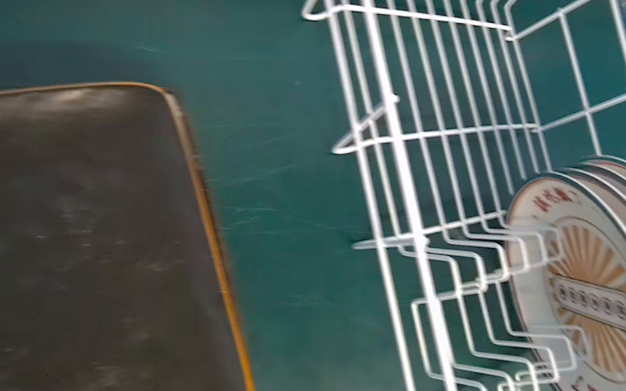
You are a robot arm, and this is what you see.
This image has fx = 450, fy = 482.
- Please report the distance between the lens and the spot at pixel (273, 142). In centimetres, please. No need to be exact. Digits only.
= 34
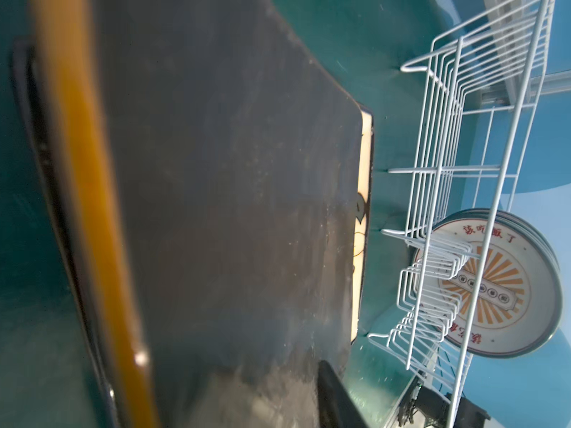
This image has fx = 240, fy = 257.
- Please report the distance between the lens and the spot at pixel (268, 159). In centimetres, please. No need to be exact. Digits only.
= 10
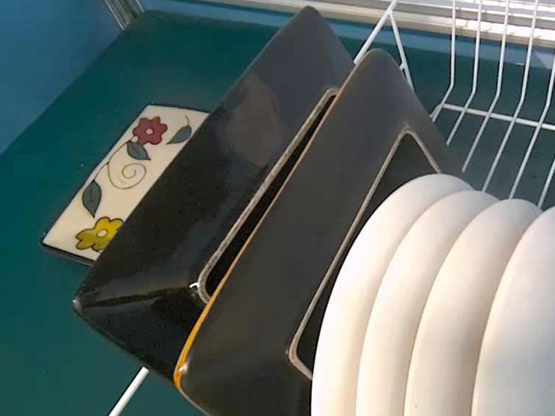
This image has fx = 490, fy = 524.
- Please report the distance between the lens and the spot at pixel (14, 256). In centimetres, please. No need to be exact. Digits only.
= 61
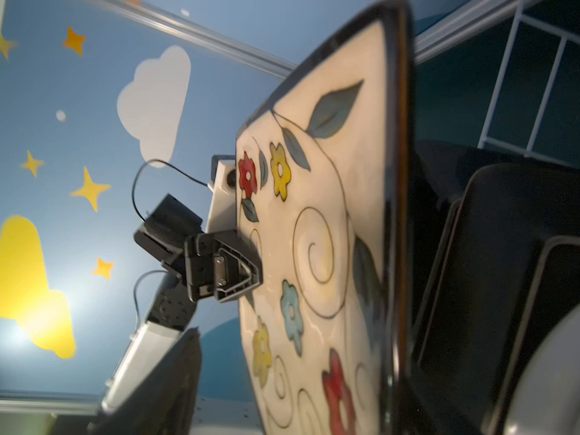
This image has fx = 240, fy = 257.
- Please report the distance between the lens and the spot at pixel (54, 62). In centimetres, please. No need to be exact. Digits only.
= 56
